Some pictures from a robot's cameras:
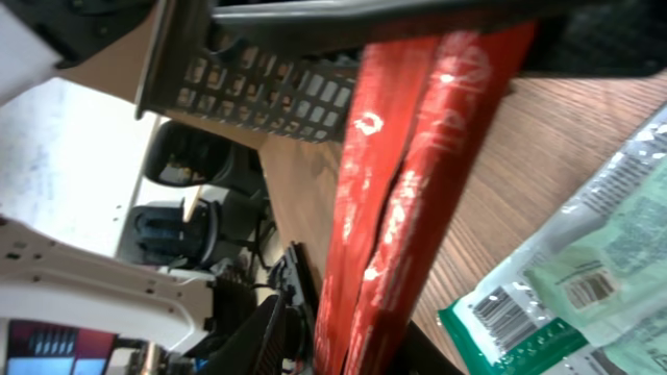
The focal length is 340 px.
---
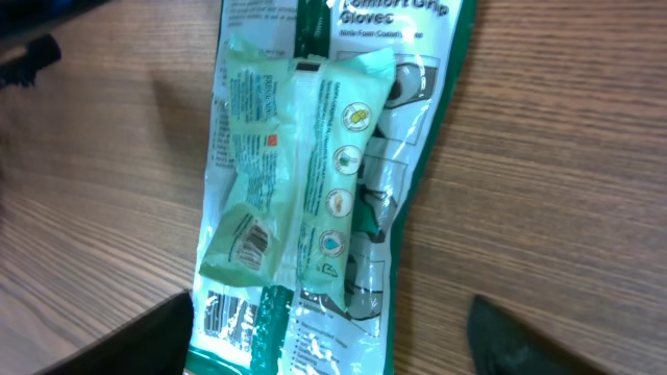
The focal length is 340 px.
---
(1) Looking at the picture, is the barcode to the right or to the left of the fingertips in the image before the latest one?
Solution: Right.
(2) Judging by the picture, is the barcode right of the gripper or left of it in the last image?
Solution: Left.
